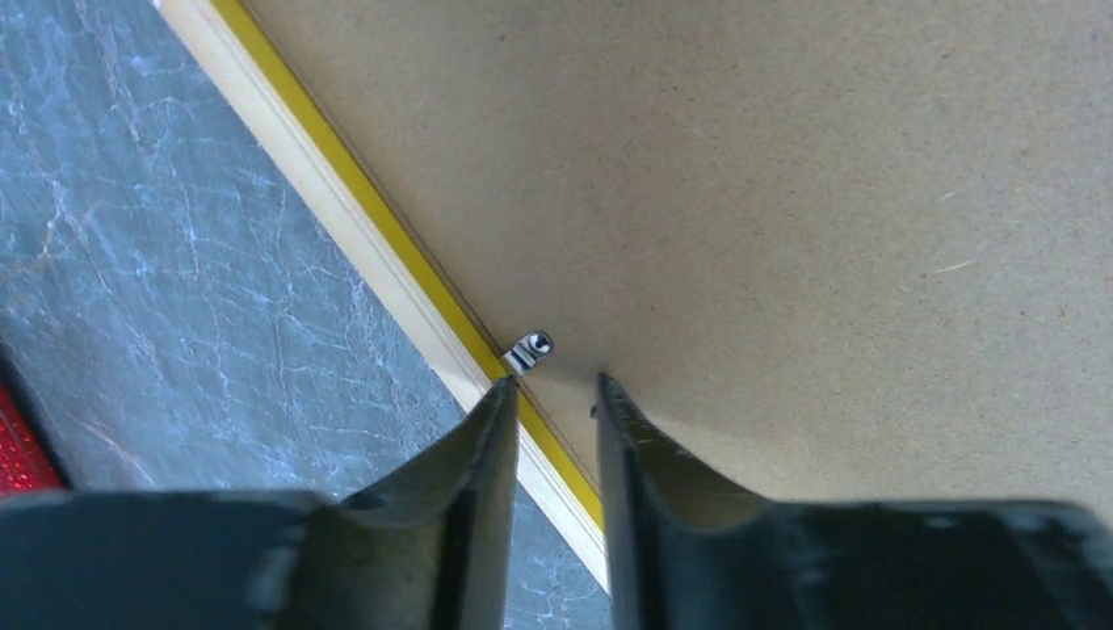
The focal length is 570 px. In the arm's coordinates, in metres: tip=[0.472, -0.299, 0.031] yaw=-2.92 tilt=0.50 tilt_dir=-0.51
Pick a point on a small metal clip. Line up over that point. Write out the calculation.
Small metal clip: pixel (530, 348)
Where the gripper would land: (566, 373)
Offset right in the image ≈ -0.010 m
Offset up in the image ≈ 0.006 m
Image right, in the arm's axes = (cos(yaw), sin(yaw)) = (cos(-2.92), sin(-2.92)) = (-0.976, -0.220)
Image up, in the arm's axes = (-sin(yaw), cos(yaw)) = (0.220, -0.976)
Move = offset right × image right + offset up × image up = -0.010 × (-0.976, -0.220) + 0.006 × (0.220, -0.976) = (0.011, -0.004) m
Goal = tip + move = (0.472, -0.299) + (0.011, -0.004) = (0.483, -0.303) m
Length of the move = √(0.011² + (-0.004)²) = 0.012 m
Lined up before the move (within 0.02 m)? 0.012 < 0.02, so yes
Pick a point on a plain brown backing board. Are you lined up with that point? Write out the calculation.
Plain brown backing board: pixel (775, 193)
Where the gripper would land: (566, 373)
Offset right in the image ≈ 0.043 m
Offset up in the image ≈ 0.056 m
Image right, in the arm's axes = (cos(yaw), sin(yaw)) = (cos(-2.92), sin(-2.92)) = (-0.976, -0.220)
Image up, in the arm's axes = (-sin(yaw), cos(yaw)) = (0.220, -0.976)
Move = offset right × image right + offset up × image up = 0.043 × (-0.976, -0.220) + 0.056 × (0.220, -0.976) = (-0.030, -0.064) m
Goal = tip + move = (0.472, -0.299) + (-0.030, -0.064) = (0.442, -0.363) m
Length of the move = √((-0.030)² + (-0.064)²) = 0.071 m
Lined up (within 0.02 m)? 0.071 ≥ 0.02, so no
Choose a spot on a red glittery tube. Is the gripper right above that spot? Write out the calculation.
Red glittery tube: pixel (29, 473)
Where the gripper would land: (566, 373)
Offset right in the image ≈ -0.330 m
Offset up in the image ≈ -0.156 m
Image right, in the arm's axes = (cos(yaw), sin(yaw)) = (cos(-2.92), sin(-2.92)) = (-0.976, -0.220)
Image up, in the arm's axes = (-sin(yaw), cos(yaw)) = (0.220, -0.976)
Move = offset right × image right + offset up × image up = -0.330 × (-0.976, -0.220) + (-0.156) × (0.220, -0.976) = (0.288, 0.225) m
Goal = tip + move = (0.472, -0.299) + (0.288, 0.225) = (0.760, -0.074) m
Length of the move = √(0.288² + 0.225²) = 0.365 m
Lined up (within 0.02 m)? 0.365 ≥ 0.02, so no
